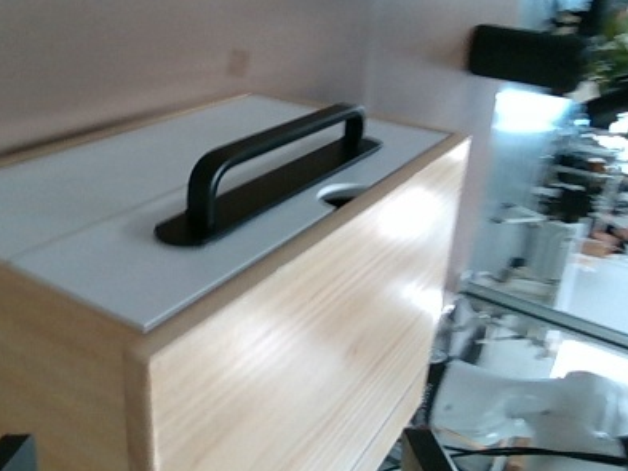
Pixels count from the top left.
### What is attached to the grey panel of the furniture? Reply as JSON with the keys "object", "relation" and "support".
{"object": "black handle", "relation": "on", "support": "grey panel"}

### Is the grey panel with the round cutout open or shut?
The grey panel looks shut.

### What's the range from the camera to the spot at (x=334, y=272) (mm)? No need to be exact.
approx. 317 millimeters

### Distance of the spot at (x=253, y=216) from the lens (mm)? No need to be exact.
approx. 308 millimeters

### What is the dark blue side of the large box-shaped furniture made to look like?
It isn't dark blue; it's pale wood grain.

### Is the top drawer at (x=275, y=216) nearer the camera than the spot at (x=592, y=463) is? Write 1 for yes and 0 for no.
1

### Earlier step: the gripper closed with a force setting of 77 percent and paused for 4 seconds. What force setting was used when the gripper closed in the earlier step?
The gripper closed with a force setting of 77 percent.

